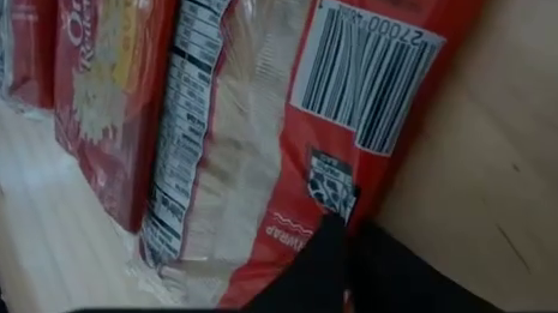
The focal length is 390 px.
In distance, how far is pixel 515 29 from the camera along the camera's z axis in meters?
0.07

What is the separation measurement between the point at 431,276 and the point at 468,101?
3.5cm

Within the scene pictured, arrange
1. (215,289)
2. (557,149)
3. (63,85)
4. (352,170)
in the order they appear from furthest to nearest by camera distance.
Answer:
(63,85) → (215,289) → (352,170) → (557,149)

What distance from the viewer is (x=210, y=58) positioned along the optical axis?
0.12 m

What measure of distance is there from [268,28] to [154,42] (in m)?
0.04

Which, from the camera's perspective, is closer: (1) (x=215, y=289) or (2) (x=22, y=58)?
(1) (x=215, y=289)

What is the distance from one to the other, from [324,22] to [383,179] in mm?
38

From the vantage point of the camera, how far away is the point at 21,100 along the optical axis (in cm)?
20.9

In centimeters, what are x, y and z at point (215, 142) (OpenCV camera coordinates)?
(-1.9, -0.4, 12.1)

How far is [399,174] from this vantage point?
86 millimetres

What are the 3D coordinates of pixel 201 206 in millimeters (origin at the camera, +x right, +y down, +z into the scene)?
(-25, 16, 129)

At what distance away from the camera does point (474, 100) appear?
0.07 meters

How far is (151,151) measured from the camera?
0.471 ft

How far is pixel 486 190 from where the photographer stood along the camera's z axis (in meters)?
0.07

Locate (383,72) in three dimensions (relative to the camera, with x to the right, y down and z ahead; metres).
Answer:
(0.022, -0.018, 0.080)

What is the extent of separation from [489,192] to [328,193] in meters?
0.04

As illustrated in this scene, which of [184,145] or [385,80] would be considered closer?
[385,80]

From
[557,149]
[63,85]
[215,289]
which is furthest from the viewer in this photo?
[63,85]

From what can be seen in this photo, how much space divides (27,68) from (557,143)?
21.9 centimetres

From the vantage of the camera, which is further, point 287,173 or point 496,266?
point 287,173

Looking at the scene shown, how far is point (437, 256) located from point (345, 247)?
0.069ft

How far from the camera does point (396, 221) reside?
0.09 metres

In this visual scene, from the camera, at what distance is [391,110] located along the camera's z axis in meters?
0.08
